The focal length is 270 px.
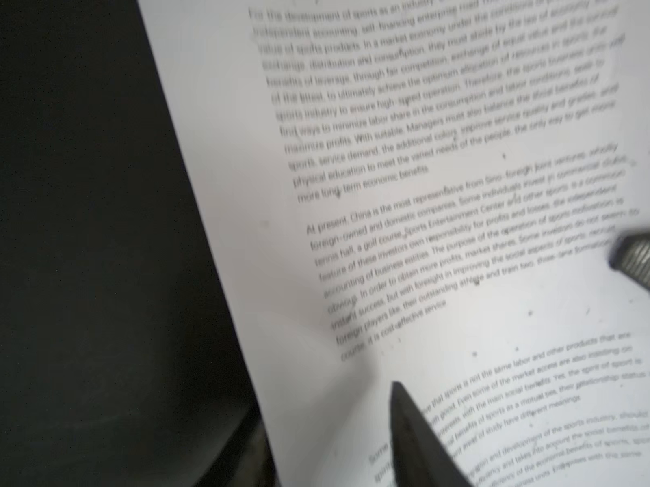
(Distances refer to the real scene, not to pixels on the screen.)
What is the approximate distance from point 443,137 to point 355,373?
0.089 meters

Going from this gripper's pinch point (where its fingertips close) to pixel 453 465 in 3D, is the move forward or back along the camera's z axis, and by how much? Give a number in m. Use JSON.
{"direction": "back", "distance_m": 0.034}

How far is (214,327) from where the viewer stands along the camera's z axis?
10.2 centimetres

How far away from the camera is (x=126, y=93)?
8.8cm

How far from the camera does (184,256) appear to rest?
9.7 centimetres

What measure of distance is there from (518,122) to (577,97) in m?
0.028

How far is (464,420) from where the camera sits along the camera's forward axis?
0.112 metres

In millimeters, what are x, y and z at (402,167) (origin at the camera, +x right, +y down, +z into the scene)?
(29, -26, 100)

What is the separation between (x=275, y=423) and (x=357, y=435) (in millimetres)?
31

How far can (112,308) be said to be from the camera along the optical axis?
91mm

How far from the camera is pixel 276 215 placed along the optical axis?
94mm

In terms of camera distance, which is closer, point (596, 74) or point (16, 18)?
point (16, 18)

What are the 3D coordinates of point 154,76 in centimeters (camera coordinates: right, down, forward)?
(-5.5, -5.0, 9.0)

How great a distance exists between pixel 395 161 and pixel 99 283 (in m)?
0.106

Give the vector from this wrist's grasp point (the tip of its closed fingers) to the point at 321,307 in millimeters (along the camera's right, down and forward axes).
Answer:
(-4, -29, 3)

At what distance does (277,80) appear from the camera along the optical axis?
0.096 meters

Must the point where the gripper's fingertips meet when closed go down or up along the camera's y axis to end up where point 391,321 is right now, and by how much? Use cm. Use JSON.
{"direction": "up", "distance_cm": 2.3}

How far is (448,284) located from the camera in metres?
0.106

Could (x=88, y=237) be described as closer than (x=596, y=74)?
Yes

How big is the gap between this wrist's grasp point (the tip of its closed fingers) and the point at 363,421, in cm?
1.7

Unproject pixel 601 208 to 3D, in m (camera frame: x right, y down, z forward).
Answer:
(0.118, -0.014, 0.113)

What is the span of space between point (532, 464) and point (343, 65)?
0.583 feet

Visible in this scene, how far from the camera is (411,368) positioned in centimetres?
10.5

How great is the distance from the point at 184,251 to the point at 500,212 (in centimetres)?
12.0

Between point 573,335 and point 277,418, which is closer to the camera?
point 277,418
